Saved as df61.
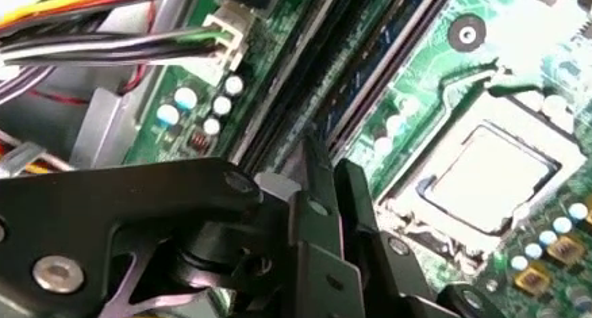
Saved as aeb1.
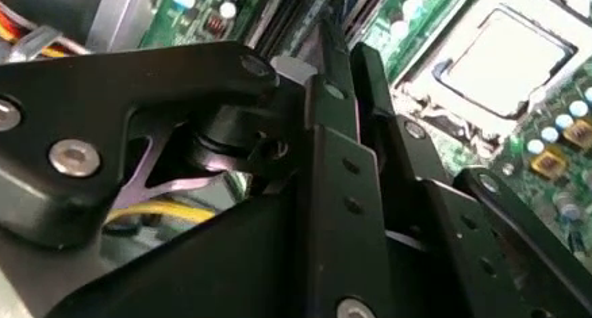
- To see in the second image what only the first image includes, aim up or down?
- up
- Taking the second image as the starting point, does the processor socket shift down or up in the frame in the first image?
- down
